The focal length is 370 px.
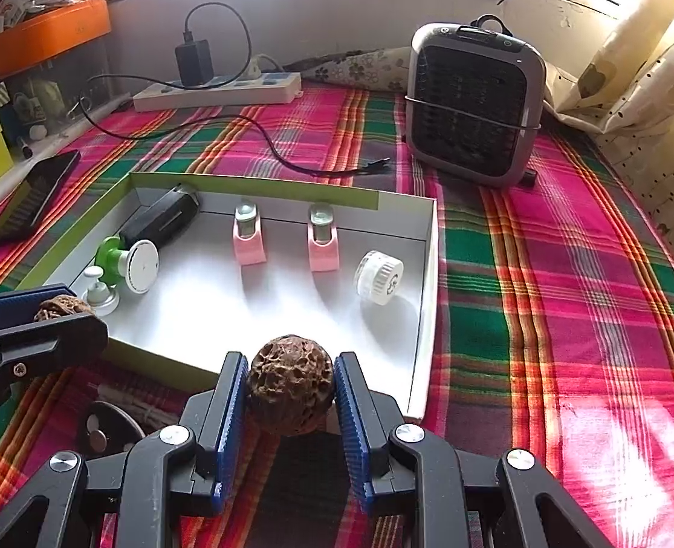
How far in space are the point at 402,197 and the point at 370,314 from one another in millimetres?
79

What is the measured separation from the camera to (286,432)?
0.343ft

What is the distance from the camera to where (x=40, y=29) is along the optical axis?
328 millimetres

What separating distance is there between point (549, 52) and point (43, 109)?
0.82 meters

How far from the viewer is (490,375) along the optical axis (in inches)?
7.20

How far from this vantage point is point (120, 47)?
519 millimetres

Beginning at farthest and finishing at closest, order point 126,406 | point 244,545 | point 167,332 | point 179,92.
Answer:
point 179,92 > point 167,332 > point 126,406 > point 244,545

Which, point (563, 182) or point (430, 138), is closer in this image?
point (430, 138)

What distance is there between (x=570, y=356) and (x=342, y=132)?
310 millimetres

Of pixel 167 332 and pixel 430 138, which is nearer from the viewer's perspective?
pixel 167 332

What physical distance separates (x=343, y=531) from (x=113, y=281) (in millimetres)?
194

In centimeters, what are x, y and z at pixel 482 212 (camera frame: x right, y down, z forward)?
(11.9, -4.9, 28.3)

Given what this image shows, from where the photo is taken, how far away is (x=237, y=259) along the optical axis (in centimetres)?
22.6

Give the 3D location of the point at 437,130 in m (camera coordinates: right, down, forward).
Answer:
(0.089, -0.121, 0.296)

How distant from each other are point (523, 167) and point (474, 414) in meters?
0.21

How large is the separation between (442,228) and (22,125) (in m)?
0.72

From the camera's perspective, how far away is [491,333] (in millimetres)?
201

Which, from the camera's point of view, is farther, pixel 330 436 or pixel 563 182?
pixel 563 182

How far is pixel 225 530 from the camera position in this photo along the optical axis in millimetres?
126

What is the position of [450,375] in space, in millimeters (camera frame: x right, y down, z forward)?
(60, 52, 182)

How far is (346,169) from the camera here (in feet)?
1.06

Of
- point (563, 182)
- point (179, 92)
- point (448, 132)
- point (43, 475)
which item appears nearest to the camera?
point (43, 475)

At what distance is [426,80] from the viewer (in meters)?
0.28
